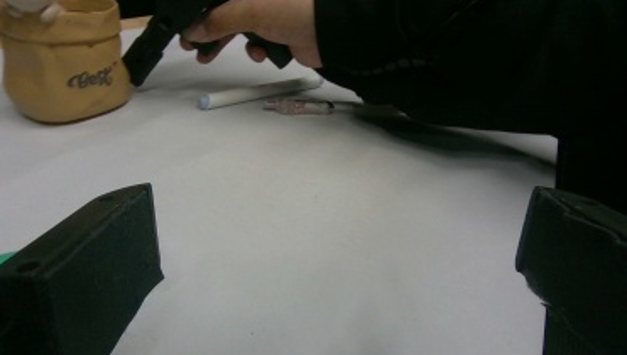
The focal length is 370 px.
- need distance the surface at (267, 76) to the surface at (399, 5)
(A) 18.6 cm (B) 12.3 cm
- A
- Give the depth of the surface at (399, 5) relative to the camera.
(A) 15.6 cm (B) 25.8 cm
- B
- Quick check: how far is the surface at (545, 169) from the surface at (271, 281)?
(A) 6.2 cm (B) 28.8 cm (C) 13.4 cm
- B
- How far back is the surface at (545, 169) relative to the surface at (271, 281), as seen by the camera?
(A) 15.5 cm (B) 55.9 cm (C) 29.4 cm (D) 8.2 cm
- A
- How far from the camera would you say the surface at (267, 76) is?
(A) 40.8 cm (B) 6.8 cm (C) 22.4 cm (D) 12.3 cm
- A
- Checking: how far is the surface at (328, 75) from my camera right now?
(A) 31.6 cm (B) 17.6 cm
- A
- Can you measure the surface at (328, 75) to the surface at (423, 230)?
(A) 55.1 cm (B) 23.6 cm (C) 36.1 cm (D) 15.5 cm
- D
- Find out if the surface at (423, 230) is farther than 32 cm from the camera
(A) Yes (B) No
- B
